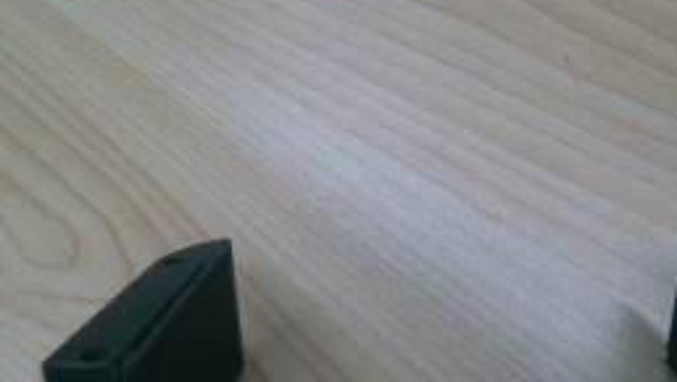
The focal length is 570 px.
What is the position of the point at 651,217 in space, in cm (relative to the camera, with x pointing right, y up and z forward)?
(6.4, -0.5, 11.0)

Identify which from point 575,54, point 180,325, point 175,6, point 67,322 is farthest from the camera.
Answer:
point 175,6

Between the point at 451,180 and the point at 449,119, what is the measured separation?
0.02 m

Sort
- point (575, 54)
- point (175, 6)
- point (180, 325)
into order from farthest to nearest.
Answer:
1. point (175, 6)
2. point (575, 54)
3. point (180, 325)

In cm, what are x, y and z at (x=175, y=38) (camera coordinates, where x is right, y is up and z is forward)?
(-4.0, 3.8, 15.1)

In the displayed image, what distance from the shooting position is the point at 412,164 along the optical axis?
123 mm

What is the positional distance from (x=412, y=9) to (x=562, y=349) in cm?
9.4

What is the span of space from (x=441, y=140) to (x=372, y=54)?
0.03m

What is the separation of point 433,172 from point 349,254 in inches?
1.02

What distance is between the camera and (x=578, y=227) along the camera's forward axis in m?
0.11

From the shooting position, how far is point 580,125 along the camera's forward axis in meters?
0.12

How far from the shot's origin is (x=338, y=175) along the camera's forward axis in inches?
4.88

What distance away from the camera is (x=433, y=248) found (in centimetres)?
11.2

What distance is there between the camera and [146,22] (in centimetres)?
15.5

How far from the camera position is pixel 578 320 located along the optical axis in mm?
100

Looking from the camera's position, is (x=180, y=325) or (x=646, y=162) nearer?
(x=180, y=325)

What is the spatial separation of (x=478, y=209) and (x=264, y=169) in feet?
0.15

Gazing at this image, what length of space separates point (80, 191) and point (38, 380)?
40mm

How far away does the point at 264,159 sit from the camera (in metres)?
0.13

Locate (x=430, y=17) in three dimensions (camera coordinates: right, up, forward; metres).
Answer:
(0.024, 0.044, 0.147)

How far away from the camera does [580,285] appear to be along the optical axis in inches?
4.10

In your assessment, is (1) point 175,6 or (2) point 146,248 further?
(1) point 175,6
